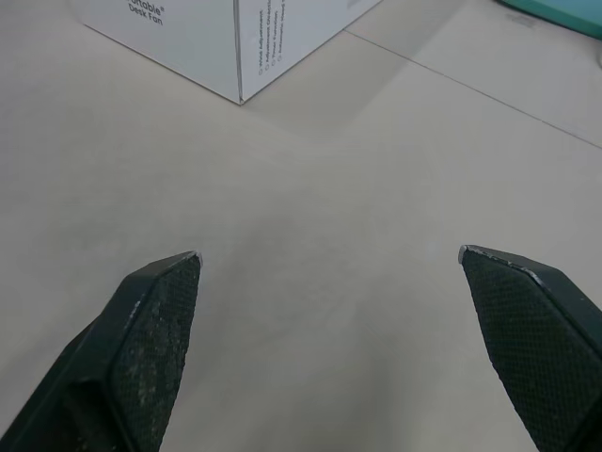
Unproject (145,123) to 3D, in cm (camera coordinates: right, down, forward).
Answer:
(-9.2, -6.0, 21.5)

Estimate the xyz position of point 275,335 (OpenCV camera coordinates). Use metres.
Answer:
(-0.011, 0.045, 0.152)

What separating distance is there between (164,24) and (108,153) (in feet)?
0.296

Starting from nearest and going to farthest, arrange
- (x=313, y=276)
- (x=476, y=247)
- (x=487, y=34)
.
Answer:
(x=476, y=247)
(x=313, y=276)
(x=487, y=34)

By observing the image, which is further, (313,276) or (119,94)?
(119,94)

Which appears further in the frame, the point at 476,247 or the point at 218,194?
the point at 218,194

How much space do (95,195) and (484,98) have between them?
10.18 inches

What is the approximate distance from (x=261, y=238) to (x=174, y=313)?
0.100m

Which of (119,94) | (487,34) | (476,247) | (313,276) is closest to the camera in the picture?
(476,247)

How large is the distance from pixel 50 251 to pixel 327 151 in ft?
0.491

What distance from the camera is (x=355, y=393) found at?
0.459 ft

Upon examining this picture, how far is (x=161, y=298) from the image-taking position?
73 millimetres

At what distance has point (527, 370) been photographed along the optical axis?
2.81 inches

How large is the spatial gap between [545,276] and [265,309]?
11.0 cm

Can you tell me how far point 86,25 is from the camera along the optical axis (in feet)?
0.877

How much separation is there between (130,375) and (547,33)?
41.9 centimetres

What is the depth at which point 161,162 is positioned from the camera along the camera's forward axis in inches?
7.85

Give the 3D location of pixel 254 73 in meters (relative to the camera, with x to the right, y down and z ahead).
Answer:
(-0.029, -0.095, 0.228)

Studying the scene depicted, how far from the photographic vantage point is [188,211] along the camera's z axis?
0.182m

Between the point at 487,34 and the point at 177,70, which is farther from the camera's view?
the point at 487,34

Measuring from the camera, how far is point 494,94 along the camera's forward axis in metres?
0.266

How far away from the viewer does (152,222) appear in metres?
0.176

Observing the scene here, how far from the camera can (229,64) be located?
21.7 centimetres
